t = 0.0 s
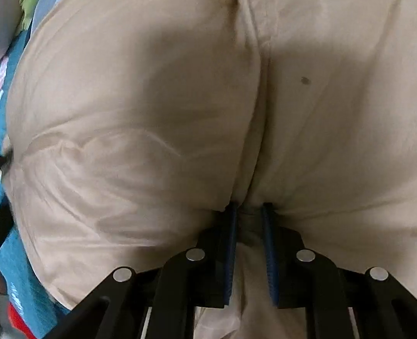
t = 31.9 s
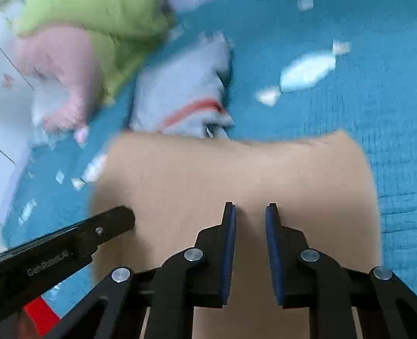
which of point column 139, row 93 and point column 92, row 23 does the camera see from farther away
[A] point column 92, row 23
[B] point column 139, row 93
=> A
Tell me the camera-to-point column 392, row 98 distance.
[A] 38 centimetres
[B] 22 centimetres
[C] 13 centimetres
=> B
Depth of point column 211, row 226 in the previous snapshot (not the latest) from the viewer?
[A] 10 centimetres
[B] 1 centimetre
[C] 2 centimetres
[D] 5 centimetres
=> A
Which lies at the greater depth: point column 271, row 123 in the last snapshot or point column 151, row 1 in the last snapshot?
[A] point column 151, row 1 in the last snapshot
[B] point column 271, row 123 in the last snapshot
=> A
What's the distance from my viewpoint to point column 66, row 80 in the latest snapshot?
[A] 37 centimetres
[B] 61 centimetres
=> B
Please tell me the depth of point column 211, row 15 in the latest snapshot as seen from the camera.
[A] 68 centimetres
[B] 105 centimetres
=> A
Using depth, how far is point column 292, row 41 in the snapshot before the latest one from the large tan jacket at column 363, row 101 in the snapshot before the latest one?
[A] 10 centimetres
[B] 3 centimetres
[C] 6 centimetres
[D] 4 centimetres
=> D
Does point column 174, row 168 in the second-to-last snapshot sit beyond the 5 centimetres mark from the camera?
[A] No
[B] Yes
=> B
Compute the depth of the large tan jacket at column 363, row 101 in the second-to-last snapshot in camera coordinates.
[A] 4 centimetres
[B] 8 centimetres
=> B
